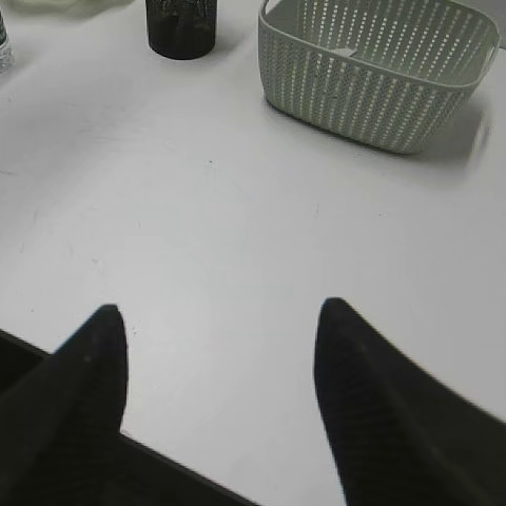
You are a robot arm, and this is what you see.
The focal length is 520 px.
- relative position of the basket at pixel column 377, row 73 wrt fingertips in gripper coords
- Right 133 mm / up 16 mm / forward 341 mm
